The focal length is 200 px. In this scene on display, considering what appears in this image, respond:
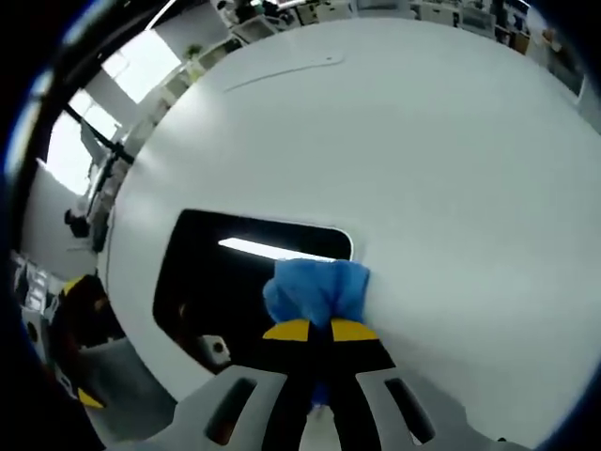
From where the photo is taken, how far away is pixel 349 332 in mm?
90

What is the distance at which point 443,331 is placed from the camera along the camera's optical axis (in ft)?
0.34

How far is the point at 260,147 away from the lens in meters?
0.22

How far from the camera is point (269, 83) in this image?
0.30 m

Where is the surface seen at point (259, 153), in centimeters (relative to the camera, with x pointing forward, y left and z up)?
(21.9, 6.3, 9.2)

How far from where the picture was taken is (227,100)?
1.087 ft

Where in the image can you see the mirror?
(225, 281)

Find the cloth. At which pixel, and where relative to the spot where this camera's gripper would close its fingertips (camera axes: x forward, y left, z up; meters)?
(316, 291), offset (-0.021, 0.009, 0.021)

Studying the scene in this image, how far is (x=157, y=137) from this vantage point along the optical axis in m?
0.45

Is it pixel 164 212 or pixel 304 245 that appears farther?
pixel 164 212

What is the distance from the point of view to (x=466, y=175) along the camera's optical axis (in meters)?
0.14

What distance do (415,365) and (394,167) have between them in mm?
162

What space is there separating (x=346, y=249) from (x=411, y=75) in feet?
0.93

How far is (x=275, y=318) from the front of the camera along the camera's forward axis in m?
0.12

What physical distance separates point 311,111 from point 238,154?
10.9 cm

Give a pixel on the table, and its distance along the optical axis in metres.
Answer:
(423, 169), 0.151 metres

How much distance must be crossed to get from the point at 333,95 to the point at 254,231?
8.18 inches

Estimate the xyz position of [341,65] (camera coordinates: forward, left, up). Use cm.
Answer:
(25.8, -5.2, 29.2)

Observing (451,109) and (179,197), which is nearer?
(451,109)

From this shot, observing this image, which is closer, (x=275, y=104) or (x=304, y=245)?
(x=304, y=245)
